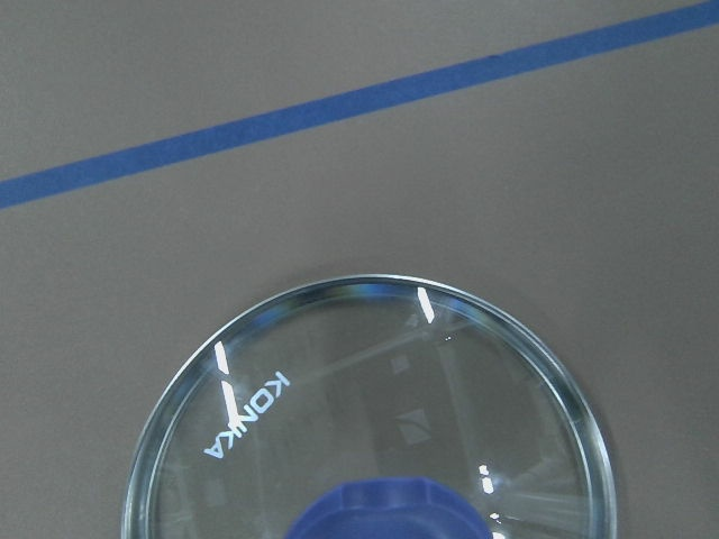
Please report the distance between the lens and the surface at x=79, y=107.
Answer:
19.8 centimetres
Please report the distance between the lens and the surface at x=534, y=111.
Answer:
20.6 centimetres
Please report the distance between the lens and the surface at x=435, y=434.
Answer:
19.3 centimetres
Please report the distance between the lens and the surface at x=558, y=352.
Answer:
19.9 centimetres
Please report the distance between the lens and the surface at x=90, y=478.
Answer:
18.9 centimetres
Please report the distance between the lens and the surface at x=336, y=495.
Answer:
17.9 centimetres
